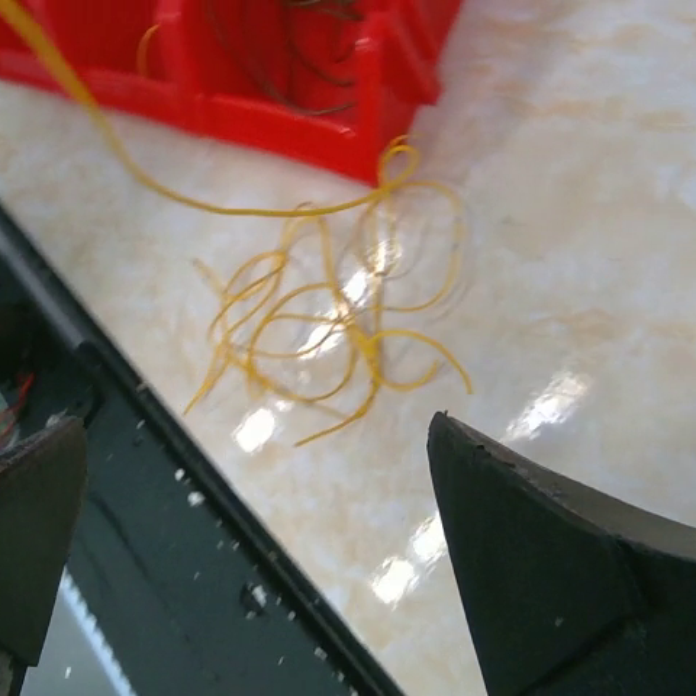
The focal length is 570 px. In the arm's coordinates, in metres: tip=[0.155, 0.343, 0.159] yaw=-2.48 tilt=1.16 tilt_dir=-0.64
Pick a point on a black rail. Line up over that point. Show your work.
Black rail: pixel (129, 493)
Going straight down, the gripper lands at: (421, 448)
Error right in the image ~ -0.186 m
Error up in the image ~ -0.025 m
Image right, in the arm's axes = (cos(yaw), sin(yaw)) = (cos(-2.48), sin(-2.48)) = (-0.789, -0.614)
Image up, in the arm's axes = (-sin(yaw), cos(yaw)) = (0.614, -0.789)
Move = error right * image right + error up * image up = -0.186 * (-0.789, -0.614) + (-0.025) * (0.614, -0.789) = (0.131, 0.134) m
Target = tip + move = (0.155, 0.343) + (0.131, 0.134) = (0.286, 0.477) m
Length of the move = sqrt(0.131**2 + 0.134**2) = 0.187 m
Lined up to begin with (within 0.02 m)? 0.187 >= 0.02, so no
